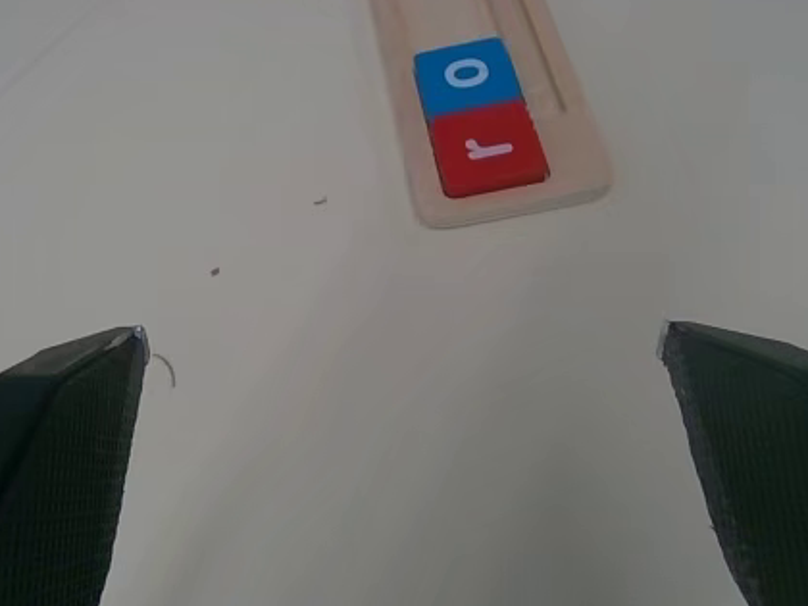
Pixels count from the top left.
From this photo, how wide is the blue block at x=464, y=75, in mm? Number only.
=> 32
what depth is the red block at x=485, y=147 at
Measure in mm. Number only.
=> 240
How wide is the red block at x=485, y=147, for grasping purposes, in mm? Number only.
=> 32
